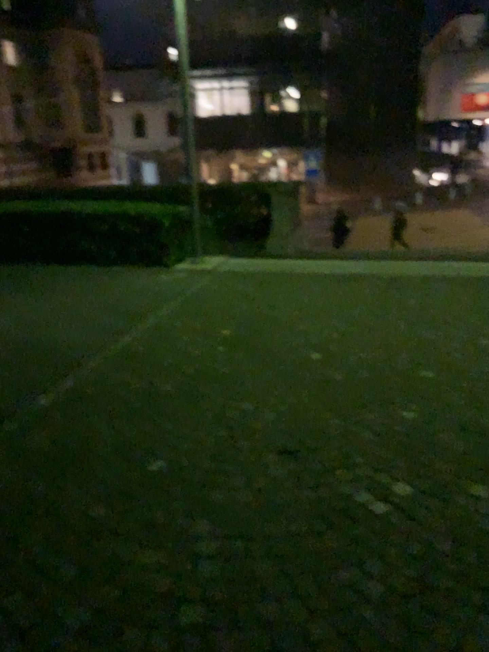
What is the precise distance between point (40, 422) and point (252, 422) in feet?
3.84

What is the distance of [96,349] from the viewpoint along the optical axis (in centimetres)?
410

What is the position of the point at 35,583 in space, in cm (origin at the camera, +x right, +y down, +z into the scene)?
(-72, 92, 193)

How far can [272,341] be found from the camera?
418 cm

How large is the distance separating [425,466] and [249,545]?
0.95 meters

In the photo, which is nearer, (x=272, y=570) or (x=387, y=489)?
(x=272, y=570)

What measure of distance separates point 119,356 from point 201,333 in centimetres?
71

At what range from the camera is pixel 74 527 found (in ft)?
7.19

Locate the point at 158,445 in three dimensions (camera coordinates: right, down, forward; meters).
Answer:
(-0.43, 0.64, 2.77)

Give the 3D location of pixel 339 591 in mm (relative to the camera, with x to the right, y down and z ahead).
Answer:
(314, 895, 1819)

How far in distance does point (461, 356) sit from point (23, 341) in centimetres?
325

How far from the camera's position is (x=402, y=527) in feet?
7.03

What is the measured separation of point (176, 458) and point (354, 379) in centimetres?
135

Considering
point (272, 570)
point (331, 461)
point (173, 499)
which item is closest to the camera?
point (272, 570)

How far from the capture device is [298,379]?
3516 millimetres

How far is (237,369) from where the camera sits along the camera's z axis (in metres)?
3.69

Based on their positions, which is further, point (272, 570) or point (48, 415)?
point (48, 415)

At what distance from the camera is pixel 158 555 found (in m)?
1.99

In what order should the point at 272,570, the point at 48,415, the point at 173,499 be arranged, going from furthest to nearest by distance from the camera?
1. the point at 48,415
2. the point at 173,499
3. the point at 272,570

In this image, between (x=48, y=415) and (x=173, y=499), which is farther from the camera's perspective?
(x=48, y=415)

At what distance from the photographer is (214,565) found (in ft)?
6.40

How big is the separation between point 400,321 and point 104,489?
2974 mm

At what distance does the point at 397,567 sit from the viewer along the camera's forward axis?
193cm
